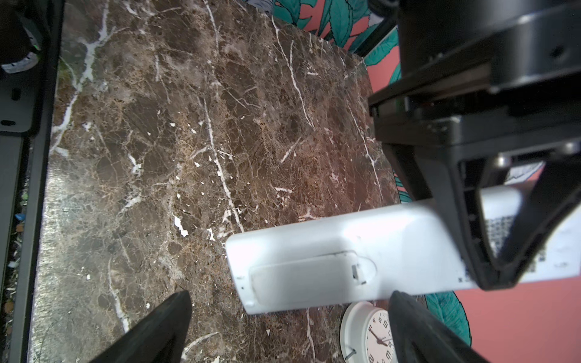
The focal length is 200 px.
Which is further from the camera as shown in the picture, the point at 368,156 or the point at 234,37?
the point at 368,156

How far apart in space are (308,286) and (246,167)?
0.284 meters

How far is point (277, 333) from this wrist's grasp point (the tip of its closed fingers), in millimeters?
284

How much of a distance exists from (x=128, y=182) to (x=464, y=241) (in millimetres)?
349

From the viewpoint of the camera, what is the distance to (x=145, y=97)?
313mm

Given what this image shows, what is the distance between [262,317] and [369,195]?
1.208 feet

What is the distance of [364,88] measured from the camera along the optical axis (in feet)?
2.120

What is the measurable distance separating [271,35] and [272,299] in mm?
552

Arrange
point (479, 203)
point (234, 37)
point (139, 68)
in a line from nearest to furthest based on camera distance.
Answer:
point (479, 203) → point (139, 68) → point (234, 37)

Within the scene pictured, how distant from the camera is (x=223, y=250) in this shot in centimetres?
31.5

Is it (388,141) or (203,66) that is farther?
(203,66)

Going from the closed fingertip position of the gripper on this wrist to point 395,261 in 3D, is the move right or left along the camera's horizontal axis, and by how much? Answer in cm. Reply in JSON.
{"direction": "right", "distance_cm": 5.7}

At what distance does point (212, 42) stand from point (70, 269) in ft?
1.328

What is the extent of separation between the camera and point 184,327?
0.292ft

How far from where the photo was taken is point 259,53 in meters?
0.455

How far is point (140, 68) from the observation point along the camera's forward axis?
1.047 feet

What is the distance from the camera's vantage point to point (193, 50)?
37.5 centimetres

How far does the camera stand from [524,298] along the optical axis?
422mm

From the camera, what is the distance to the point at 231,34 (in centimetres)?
43.0

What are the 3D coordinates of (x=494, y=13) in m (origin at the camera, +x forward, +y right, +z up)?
(0.063, 0.063, 0.050)

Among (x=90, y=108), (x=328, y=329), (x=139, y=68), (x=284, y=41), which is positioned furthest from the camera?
(x=284, y=41)

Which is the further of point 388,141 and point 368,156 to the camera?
point 368,156

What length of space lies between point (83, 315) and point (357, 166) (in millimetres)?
542

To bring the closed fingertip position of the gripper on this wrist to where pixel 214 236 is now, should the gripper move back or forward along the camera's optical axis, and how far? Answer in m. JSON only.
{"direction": "forward", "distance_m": 0.219}

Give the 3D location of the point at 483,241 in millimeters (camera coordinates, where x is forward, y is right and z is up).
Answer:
(91, 87, -22)

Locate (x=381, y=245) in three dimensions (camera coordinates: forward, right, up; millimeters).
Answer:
(106, 48, -28)

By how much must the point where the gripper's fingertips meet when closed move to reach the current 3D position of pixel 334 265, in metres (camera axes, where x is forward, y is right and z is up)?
(0.014, 0.026, 0.012)
